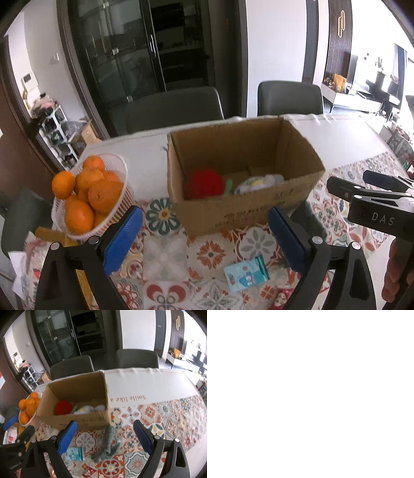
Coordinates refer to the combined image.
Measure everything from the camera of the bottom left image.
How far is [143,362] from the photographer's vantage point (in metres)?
0.51

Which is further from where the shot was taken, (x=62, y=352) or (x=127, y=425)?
(x=62, y=352)

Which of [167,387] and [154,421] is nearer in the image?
[154,421]

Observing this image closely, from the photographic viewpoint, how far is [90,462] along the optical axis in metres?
0.21

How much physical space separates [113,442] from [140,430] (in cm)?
20.5

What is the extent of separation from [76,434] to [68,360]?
50.0cm

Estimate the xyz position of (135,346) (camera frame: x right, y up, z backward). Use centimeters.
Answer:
(51.9, 87.5, -104.4)

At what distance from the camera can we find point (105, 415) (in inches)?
6.93

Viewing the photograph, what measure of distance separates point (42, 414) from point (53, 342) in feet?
4.90

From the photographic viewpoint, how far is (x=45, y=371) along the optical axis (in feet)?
4.18

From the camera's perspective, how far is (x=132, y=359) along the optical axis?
0.51 meters

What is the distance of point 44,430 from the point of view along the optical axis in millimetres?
301

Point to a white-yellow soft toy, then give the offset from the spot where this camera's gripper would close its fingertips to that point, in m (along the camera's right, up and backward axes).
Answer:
[89,409], offset (-0.051, 0.001, -0.128)

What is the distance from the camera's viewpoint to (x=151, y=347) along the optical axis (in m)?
1.01

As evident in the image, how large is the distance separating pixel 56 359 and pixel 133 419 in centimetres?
168.7

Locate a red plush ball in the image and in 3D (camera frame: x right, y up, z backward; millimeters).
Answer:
(63,407), at (-160, -34, -281)

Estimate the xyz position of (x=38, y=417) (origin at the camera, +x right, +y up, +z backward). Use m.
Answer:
(-0.213, -0.061, -0.184)

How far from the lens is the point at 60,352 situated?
1.15 meters

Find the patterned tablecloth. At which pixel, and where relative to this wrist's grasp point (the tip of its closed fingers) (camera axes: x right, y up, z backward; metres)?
(168,419), offset (0.281, -0.057, -0.132)
